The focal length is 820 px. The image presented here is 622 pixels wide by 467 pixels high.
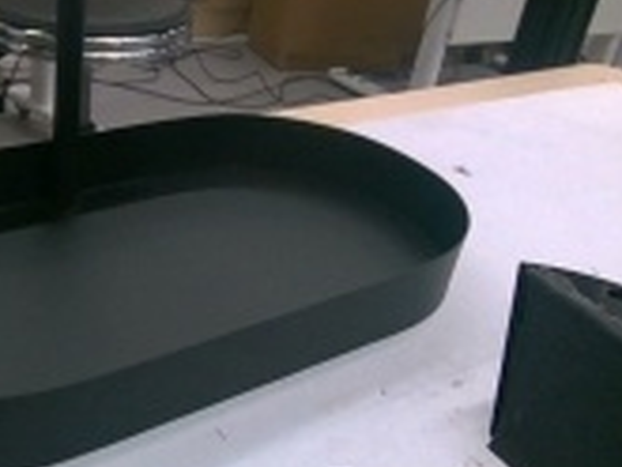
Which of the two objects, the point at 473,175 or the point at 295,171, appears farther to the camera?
the point at 473,175

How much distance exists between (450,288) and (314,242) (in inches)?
2.37

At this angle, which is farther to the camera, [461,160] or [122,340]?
[461,160]

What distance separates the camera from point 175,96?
7.698 feet

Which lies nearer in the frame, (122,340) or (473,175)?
(122,340)

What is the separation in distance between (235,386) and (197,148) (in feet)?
0.560

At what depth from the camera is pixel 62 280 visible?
1.025ft

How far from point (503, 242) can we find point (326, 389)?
15.9cm

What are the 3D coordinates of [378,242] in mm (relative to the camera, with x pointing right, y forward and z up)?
(28, 384, -5)

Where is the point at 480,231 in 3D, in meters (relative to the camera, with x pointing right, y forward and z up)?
(0.078, 0.422, 0.000)

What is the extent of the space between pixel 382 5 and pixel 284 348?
8.633 feet

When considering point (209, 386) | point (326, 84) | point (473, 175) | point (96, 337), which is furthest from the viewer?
point (326, 84)

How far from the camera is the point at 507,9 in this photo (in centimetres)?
238.5

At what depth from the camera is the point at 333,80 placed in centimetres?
269.6

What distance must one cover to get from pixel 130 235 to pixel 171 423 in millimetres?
120

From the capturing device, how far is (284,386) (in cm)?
28.5

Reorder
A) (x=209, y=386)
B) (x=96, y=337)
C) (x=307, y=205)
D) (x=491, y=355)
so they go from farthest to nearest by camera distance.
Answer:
(x=307, y=205), (x=491, y=355), (x=96, y=337), (x=209, y=386)

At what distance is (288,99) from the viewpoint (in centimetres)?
249.1

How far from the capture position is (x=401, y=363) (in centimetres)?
31.0

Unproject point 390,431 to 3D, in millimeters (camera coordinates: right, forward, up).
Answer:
(25, 276, -65)

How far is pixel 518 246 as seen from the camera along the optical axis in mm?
414

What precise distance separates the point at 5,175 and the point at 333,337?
0.160 metres

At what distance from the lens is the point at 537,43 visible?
4.932 feet
